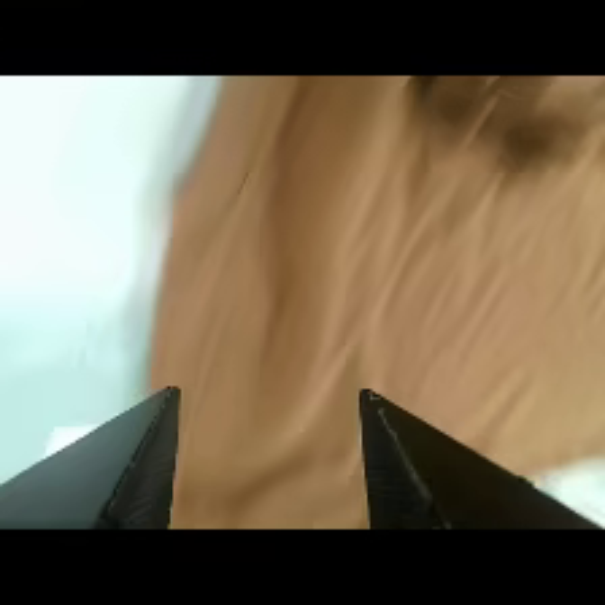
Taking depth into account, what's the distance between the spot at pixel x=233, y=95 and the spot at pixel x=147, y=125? About 0.03 m.
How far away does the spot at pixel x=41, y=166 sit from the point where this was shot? About 0.20 m.
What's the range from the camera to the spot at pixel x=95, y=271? About 0.23 m.
